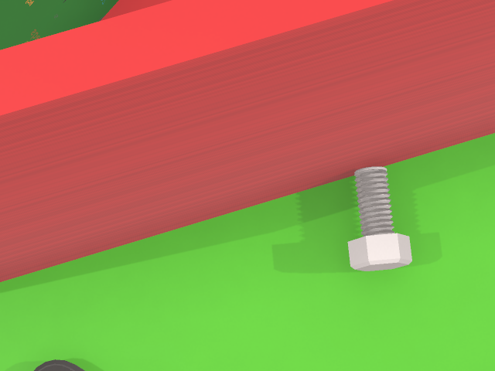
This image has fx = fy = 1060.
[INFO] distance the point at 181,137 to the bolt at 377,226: 0.118 m
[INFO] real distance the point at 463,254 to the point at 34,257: 0.150 m
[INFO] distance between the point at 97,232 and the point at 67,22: 0.077 m
